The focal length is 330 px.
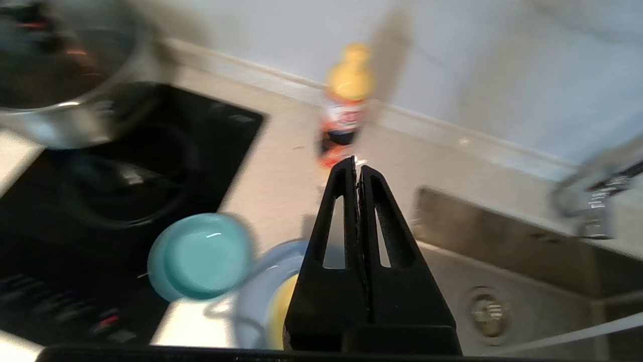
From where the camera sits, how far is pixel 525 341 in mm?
656

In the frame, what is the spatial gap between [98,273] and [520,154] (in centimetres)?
69.8

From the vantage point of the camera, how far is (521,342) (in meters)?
0.655

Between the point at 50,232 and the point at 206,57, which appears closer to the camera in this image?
the point at 50,232

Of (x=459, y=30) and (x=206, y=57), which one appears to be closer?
(x=459, y=30)

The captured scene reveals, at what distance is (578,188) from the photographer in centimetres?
56.5

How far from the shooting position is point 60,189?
49.3cm

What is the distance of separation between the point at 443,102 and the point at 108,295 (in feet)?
1.898

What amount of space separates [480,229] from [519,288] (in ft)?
0.715

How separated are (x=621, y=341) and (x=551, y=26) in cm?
66.2

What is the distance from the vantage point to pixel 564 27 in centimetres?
39.9

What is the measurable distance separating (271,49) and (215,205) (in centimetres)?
28.5

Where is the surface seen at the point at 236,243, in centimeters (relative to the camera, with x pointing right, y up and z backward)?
(-12.4, -8.4, -46.7)

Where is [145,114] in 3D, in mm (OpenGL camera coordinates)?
(-305, 121, -555)

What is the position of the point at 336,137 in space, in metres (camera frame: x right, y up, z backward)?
(0.020, 0.069, -0.463)

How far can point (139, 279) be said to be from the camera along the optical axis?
17.34 inches

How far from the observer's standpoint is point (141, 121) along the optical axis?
1.815 feet

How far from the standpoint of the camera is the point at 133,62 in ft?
1.528

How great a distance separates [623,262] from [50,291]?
89.4 centimetres

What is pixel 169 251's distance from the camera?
18.03 inches

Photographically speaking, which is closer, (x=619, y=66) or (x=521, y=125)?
(x=619, y=66)
